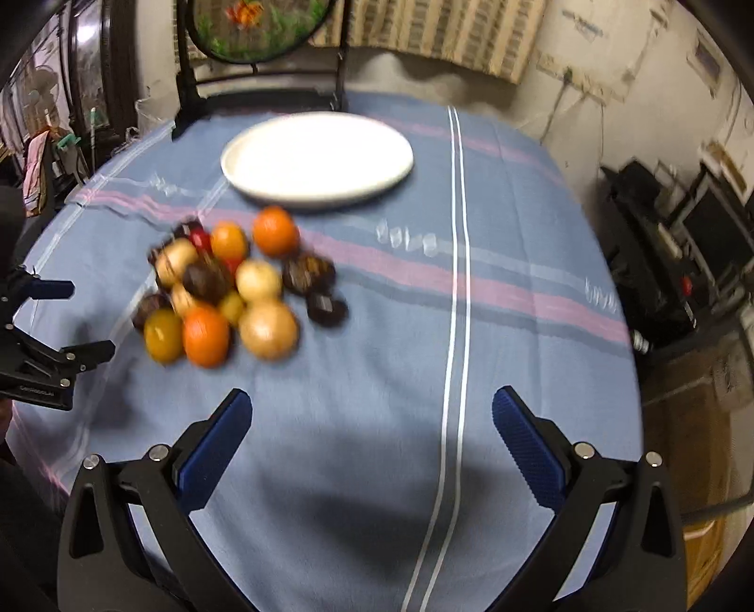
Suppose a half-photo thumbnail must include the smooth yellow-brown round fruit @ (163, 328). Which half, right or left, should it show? left
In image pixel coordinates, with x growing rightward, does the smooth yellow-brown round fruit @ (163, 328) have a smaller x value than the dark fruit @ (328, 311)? yes
